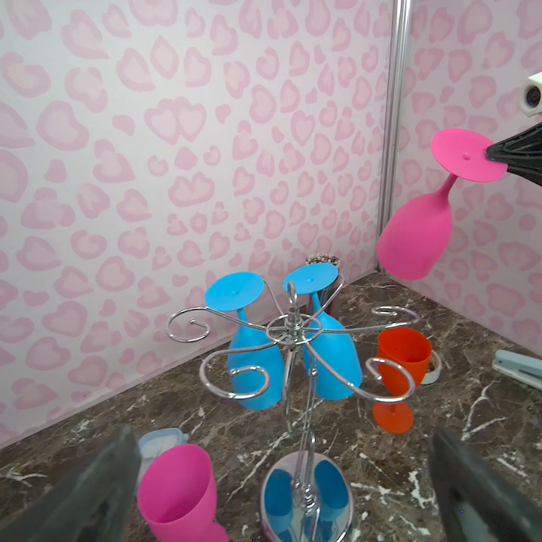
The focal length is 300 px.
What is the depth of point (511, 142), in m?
0.30
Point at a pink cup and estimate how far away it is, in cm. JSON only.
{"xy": [179, 484], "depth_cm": 38.6}
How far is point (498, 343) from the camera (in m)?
0.71
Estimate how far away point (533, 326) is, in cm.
74.5
